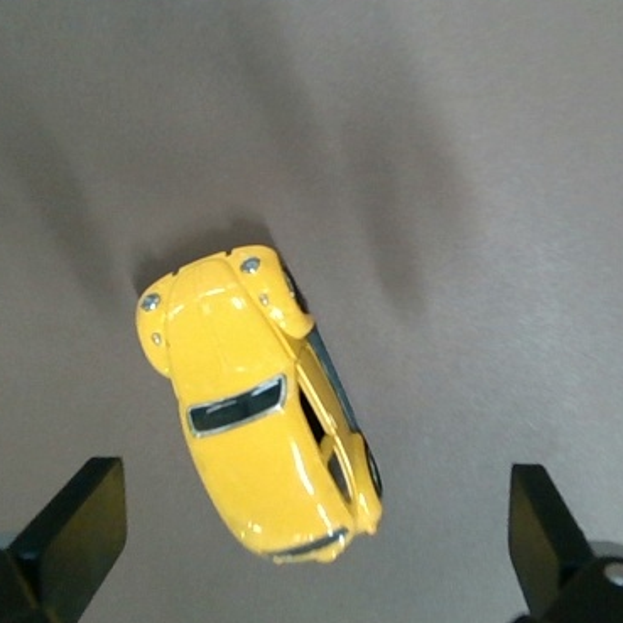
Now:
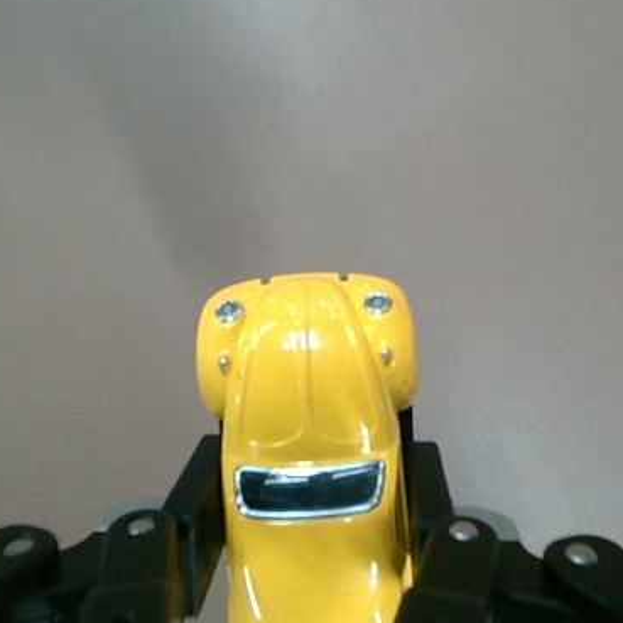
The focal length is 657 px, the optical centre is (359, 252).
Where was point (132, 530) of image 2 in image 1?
on the gripper
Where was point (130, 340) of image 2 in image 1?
out of view
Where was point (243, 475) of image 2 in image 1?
moved
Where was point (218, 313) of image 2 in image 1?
moved
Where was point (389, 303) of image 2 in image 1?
moved
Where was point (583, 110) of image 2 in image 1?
out of view
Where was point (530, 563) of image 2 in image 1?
on the gripper
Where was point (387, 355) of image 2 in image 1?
moved
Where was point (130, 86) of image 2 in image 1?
out of view
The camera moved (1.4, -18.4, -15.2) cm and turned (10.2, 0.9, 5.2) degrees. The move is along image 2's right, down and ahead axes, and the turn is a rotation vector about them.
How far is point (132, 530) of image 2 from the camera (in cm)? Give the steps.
Match in image 1: it moves with the camera, so can't triangulate
Depth ~ 11.5 cm
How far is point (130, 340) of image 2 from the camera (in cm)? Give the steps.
Match in image 1: out of view, so can't triangulate
Depth ~ 33.5 cm
